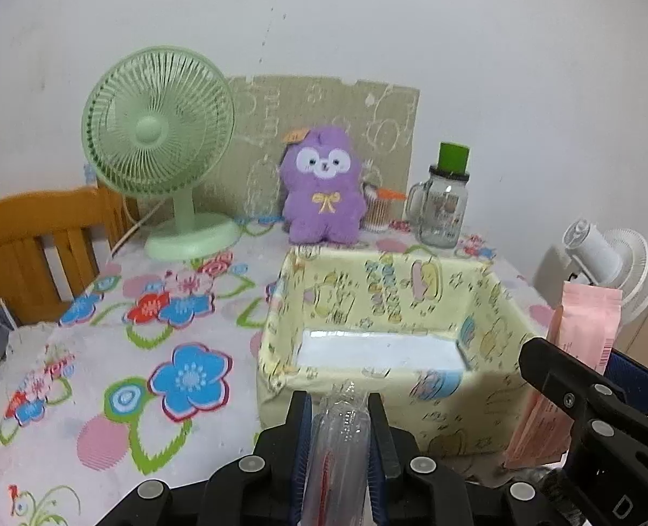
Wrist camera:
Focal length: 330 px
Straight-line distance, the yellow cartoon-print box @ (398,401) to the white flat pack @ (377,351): 0.135 m.
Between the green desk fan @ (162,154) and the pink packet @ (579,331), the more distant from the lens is the green desk fan.
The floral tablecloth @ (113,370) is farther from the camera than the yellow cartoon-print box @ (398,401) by 0.102 m.
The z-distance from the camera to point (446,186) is 0.513 m.
